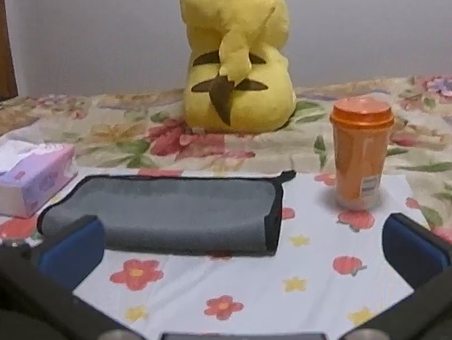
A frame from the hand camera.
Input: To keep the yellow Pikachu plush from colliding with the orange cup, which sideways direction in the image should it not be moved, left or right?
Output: right
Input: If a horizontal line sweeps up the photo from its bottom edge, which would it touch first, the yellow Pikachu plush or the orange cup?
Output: the orange cup
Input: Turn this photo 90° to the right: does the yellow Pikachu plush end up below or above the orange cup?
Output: above
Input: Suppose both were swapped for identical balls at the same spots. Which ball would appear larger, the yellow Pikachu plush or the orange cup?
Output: the orange cup
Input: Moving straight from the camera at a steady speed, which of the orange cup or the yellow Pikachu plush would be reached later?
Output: the yellow Pikachu plush
